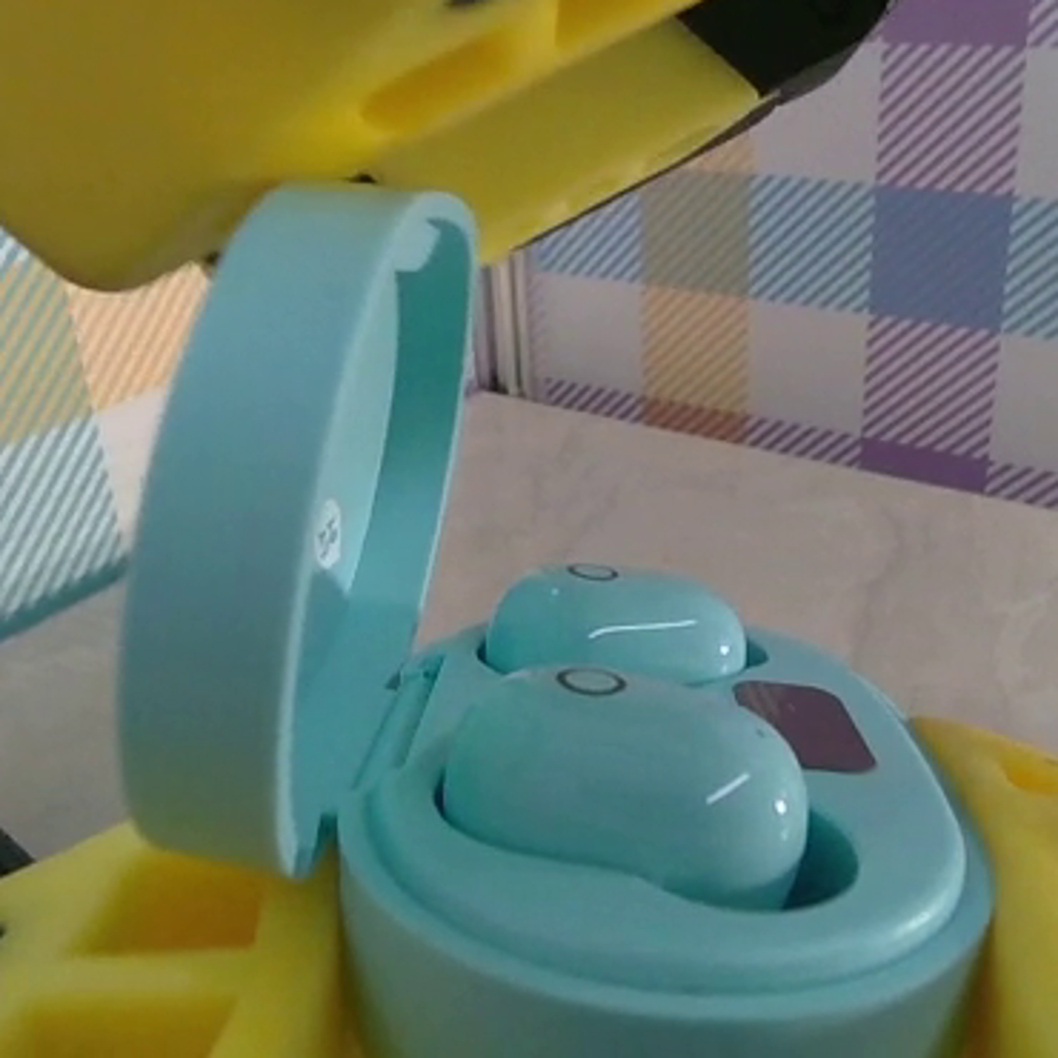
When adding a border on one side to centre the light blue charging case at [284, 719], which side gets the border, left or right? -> left
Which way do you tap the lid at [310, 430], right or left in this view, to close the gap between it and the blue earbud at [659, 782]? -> right
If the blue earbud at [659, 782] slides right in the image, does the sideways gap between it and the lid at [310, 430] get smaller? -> no
